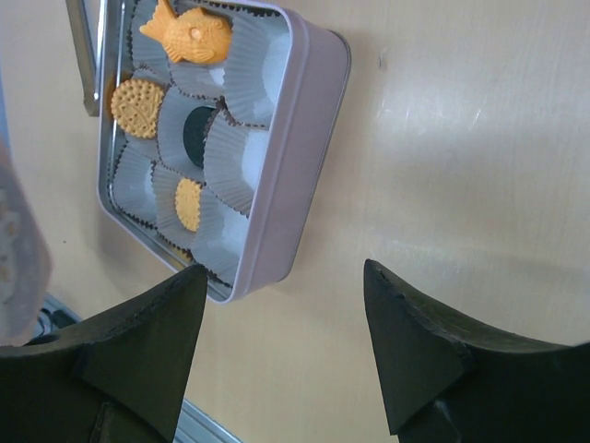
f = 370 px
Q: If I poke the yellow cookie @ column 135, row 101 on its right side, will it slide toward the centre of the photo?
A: no
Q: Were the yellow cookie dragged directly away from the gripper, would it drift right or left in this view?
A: left
